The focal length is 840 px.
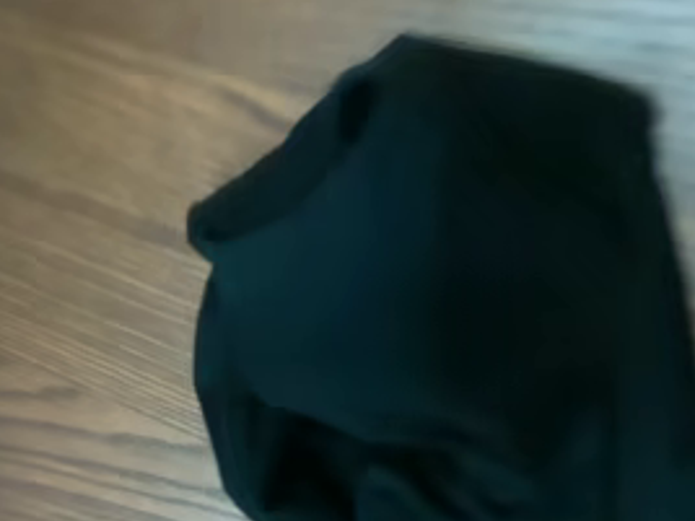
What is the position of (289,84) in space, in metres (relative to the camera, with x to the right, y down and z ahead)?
(-0.024, -0.074, 0.350)

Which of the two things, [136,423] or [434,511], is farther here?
[136,423]

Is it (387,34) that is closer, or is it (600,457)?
(600,457)

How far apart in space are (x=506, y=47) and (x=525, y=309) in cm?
10.2

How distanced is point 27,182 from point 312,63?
15.5 centimetres

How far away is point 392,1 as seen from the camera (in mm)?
330

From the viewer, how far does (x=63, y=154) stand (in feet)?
1.28

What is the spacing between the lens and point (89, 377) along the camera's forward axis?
1.337 ft

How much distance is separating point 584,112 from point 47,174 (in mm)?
245

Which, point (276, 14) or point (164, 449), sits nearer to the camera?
point (276, 14)

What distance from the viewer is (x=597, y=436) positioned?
0.992 ft

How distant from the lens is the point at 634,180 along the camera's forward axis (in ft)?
1.00

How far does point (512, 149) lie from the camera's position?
11.70 inches

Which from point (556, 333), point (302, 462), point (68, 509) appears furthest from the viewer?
point (68, 509)

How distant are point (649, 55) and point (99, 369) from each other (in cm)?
28.0

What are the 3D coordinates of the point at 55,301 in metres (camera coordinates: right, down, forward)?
(-0.139, 0.019, 0.406)

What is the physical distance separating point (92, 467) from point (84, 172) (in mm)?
143

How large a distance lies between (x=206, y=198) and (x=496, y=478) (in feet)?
0.56

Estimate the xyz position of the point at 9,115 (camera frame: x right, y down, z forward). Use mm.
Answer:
(-160, -69, 397)

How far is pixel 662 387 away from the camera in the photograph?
30.6cm

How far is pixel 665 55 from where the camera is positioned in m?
0.30

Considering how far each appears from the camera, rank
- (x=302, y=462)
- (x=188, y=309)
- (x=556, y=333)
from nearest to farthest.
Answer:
(x=556, y=333) → (x=302, y=462) → (x=188, y=309)

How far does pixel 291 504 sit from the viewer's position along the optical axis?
1.058ft
